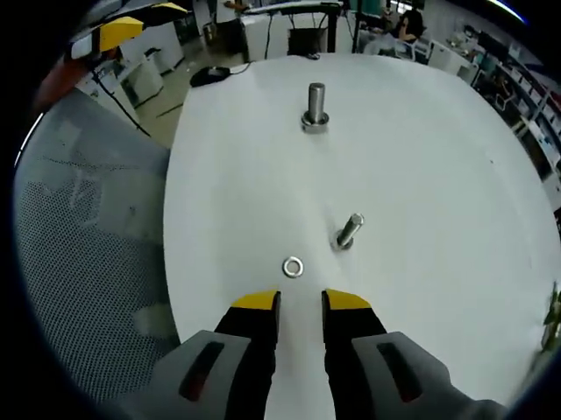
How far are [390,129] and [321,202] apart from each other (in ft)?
0.56

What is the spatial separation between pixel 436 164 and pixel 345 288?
0.726ft

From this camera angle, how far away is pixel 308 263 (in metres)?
0.16

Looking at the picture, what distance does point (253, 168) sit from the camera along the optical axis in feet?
0.69

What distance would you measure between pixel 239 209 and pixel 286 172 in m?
0.07

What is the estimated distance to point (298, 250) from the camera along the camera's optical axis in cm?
16.8

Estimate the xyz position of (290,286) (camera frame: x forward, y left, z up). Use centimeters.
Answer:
(15.4, 0.3, -6.9)

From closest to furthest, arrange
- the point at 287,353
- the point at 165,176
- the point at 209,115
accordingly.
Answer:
1. the point at 287,353
2. the point at 165,176
3. the point at 209,115

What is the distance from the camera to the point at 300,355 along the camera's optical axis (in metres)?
0.12

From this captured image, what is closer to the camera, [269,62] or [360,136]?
[360,136]

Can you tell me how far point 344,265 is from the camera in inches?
6.28

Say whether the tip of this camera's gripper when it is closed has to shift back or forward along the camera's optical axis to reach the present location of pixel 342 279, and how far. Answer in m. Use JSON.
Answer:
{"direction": "forward", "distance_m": 0.026}

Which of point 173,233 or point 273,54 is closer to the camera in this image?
point 173,233

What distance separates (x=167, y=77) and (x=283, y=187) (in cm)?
478.2

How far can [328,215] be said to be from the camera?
181 millimetres

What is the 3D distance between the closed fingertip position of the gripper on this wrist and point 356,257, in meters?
0.06

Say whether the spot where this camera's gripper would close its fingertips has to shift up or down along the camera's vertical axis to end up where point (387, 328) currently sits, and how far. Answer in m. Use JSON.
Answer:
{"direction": "down", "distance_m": 0.056}

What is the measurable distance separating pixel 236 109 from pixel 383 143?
0.787 feet

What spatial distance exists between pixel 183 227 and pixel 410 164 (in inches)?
11.50

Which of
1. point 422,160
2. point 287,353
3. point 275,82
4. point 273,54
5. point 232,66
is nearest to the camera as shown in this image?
point 287,353

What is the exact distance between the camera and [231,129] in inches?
9.75

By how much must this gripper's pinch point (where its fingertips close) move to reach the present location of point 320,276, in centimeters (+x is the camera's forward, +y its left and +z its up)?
(2.9, -1.2, -0.5)

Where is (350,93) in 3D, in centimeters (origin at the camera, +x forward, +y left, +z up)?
(28.2, -10.3, 21.4)

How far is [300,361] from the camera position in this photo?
122 mm

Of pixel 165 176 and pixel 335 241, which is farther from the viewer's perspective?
pixel 165 176

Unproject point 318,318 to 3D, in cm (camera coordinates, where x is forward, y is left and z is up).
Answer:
(14.0, -2.1, -9.6)

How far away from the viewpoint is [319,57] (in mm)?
369
